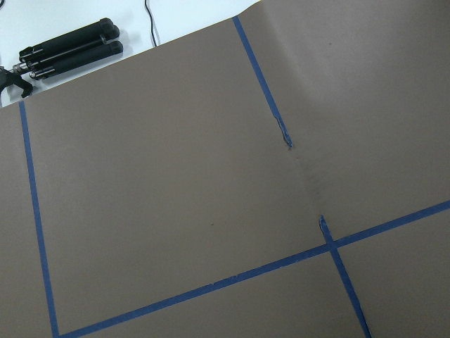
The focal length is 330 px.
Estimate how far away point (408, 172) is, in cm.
44.5
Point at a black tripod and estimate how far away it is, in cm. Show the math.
Location: (67, 53)
Endpoints: (49, 40), (64, 71)
Span in pixels = √((64 - 49)² + (71 - 40)²) = 34 px
Physical span ≈ 6.8 cm
Depth = focal length × physical span / span in pixels = 330 × 6.8 / 34 = 66.0 cm
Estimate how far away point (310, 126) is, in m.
0.484
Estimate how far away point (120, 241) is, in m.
0.484
